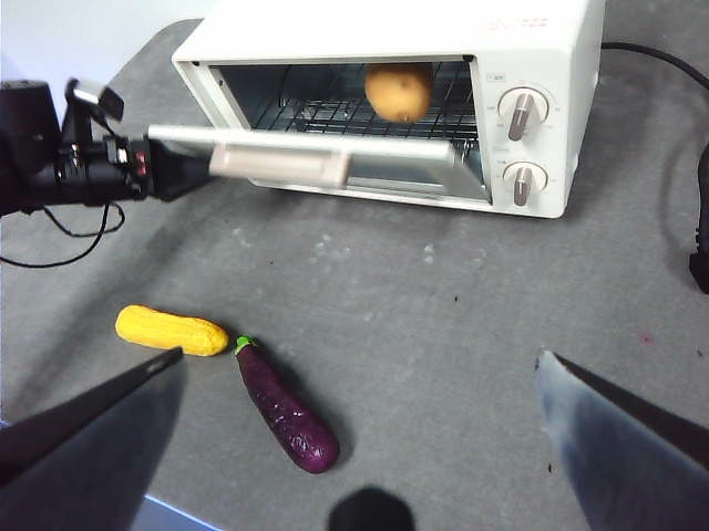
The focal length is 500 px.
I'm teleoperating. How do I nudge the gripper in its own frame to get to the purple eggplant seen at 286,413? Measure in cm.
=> Left 6.3 cm, then down 19.1 cm, then forward 22.3 cm
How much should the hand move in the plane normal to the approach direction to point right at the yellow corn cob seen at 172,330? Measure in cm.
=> Left 19.0 cm, then down 17.0 cm
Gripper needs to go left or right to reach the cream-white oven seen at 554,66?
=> Right
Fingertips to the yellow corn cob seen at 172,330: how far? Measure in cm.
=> 41.5 cm
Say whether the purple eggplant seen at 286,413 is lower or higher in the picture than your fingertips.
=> Lower
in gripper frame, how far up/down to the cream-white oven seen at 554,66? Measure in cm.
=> Up 7.4 cm
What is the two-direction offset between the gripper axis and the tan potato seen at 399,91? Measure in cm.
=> Right 3.1 cm, then up 5.6 cm
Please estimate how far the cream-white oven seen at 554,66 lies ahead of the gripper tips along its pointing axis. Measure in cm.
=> 25.4 cm
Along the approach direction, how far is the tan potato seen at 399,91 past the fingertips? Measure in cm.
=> 32.9 cm
